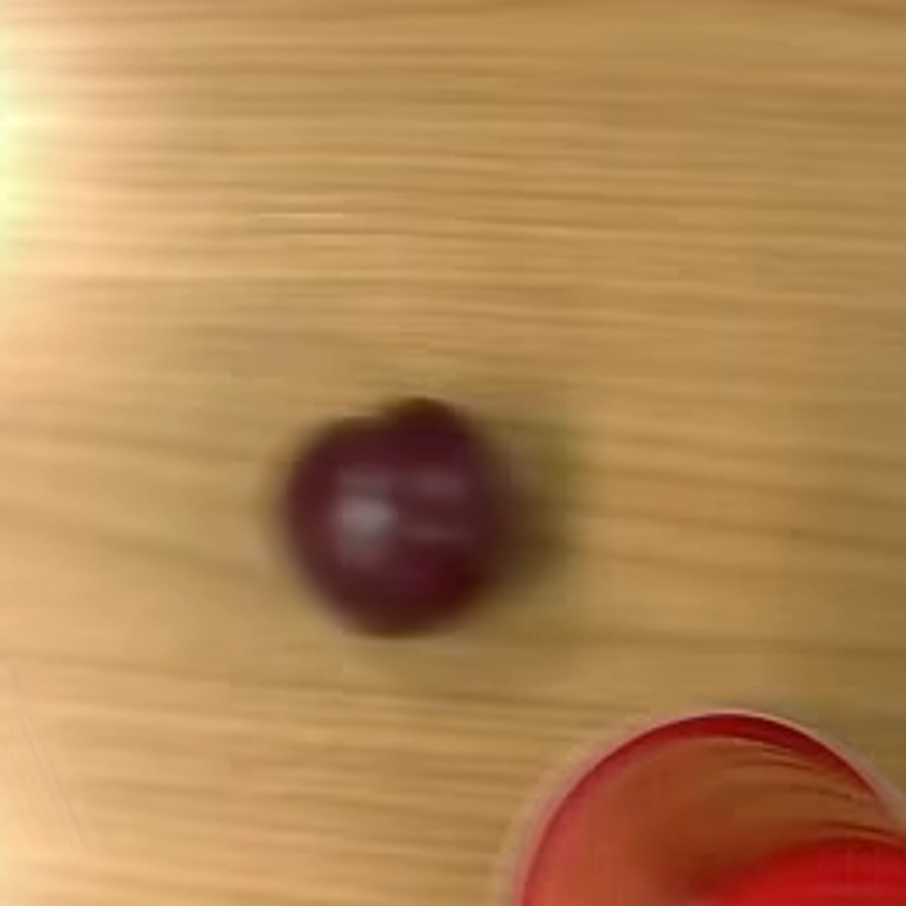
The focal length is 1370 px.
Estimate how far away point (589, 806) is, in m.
0.279
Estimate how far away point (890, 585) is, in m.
0.311
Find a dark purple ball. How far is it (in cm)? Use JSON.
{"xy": [397, 498], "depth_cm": 27.4}
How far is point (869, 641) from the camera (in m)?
0.308
